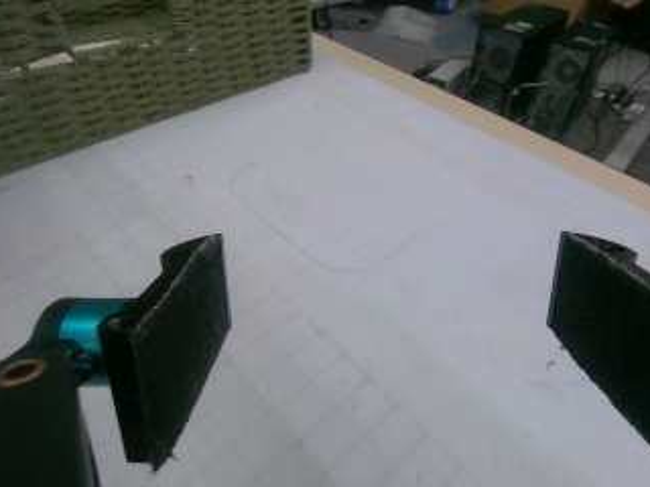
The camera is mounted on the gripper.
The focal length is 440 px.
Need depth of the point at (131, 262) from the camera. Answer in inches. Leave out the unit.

11.4

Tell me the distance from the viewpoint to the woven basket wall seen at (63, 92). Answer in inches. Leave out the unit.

13.8

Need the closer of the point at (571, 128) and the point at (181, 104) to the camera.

point at (181, 104)

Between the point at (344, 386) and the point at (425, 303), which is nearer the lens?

point at (344, 386)

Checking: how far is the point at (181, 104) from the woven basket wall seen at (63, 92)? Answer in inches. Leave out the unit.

3.9

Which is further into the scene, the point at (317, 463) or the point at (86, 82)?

point at (86, 82)

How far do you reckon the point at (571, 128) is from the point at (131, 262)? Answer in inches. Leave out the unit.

74.0

